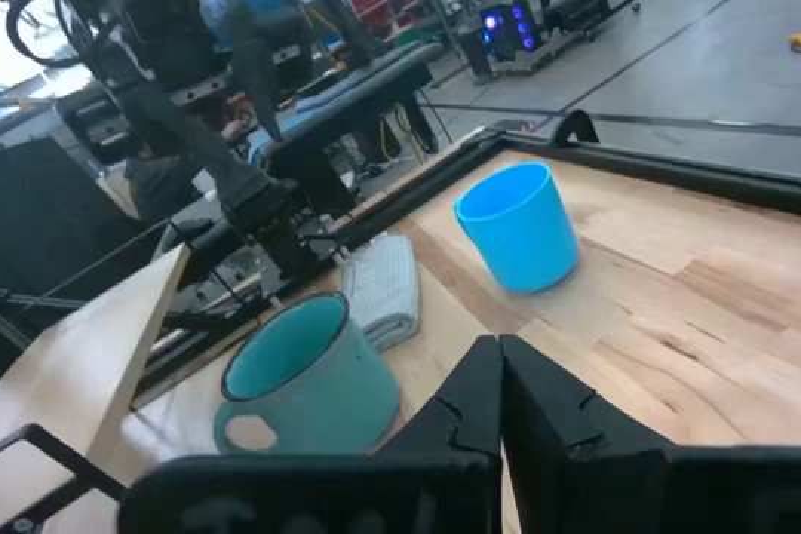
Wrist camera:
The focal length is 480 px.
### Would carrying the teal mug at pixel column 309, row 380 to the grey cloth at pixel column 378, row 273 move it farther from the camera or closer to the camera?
farther

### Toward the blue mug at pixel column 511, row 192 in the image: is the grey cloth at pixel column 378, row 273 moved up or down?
up

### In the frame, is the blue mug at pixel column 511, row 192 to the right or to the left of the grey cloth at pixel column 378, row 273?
right

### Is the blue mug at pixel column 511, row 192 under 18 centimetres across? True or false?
true

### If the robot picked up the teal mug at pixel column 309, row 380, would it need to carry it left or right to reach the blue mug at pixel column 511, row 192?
right

